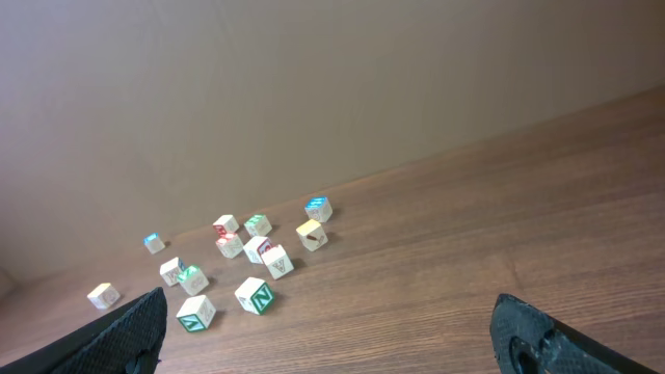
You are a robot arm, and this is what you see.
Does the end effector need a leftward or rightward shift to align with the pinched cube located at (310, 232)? left
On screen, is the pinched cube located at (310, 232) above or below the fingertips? above
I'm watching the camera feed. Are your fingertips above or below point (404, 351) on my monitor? above
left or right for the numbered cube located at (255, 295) left
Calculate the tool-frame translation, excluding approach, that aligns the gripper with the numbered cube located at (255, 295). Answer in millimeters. left by 90 mm, then down by 215 mm
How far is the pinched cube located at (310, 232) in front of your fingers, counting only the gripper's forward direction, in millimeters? approx. 330 mm
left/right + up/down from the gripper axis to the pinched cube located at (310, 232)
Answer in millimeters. left by 29 mm, then down by 183 mm
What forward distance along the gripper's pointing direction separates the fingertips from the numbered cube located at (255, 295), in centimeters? approx. 23.9 cm
